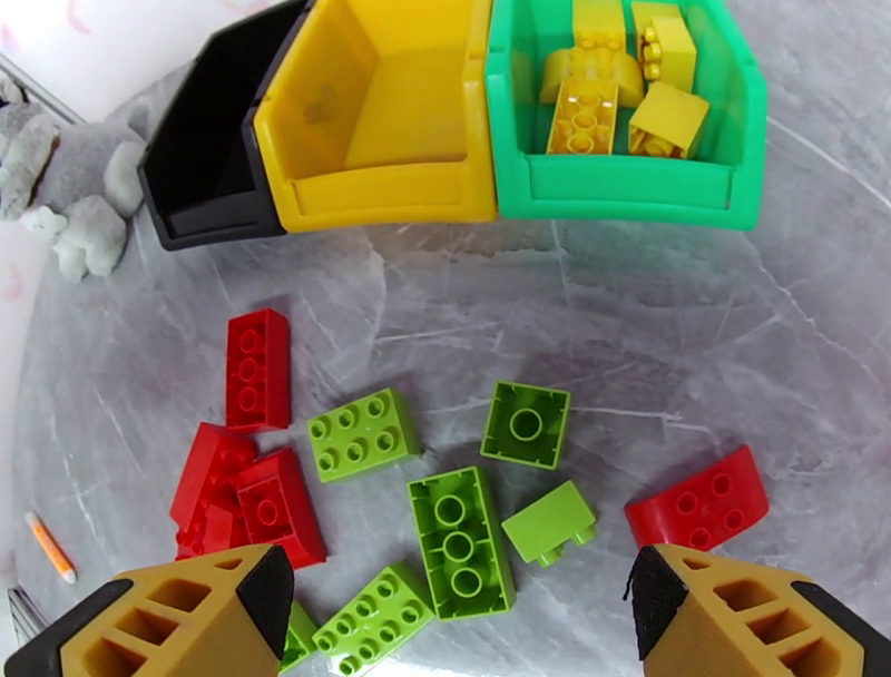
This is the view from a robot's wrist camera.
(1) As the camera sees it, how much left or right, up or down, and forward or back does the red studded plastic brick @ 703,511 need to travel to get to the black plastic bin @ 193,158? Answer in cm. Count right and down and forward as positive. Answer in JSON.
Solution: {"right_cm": -29.3, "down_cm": -20.2, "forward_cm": 12.6}
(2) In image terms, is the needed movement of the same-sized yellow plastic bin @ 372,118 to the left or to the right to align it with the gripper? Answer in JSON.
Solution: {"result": "right"}
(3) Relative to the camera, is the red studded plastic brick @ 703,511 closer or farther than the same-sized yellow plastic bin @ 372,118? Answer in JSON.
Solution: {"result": "closer"}
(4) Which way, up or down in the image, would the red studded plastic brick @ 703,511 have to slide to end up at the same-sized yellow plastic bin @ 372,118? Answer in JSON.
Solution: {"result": "up"}
